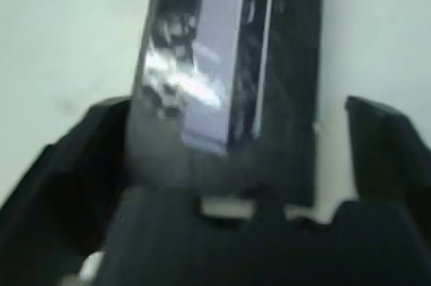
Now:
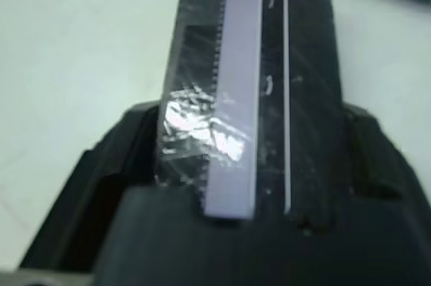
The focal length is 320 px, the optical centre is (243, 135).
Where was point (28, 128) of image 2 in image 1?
[86, 59]
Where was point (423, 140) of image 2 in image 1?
out of view
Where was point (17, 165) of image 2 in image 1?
[85, 99]
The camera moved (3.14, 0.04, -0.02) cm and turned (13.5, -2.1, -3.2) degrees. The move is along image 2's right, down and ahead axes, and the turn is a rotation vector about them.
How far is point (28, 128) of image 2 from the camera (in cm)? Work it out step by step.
In image 1: (86, 59)
Lens distortion: small
With the camera's turn undone = (86, 59) rotated by (-13.5, 2.1, 3.2) degrees = (107, 128)
Parallax in x = 107 - 28 = 79 px
Pixels from centre = 107 - 243 = -136 px
Depth = (focal length * move right - pixels from centre * move ahead) / parallax = (320 * 3.14 - (-136) * (-0.02)) / 79 = (1004.8 - 2.72) / 79 = 1002.08 / 79 = 12.7 cm
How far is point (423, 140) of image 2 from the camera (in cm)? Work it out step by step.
In image 1: out of view, so can't triangulate
Estimated depth: about 12.2 cm
